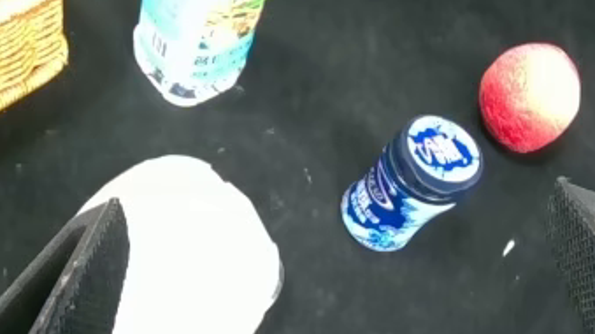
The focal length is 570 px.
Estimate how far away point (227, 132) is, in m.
0.343
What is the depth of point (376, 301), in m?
0.328
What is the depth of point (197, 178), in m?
0.286
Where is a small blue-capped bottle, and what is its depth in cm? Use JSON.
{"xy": [425, 174], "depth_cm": 27.9}
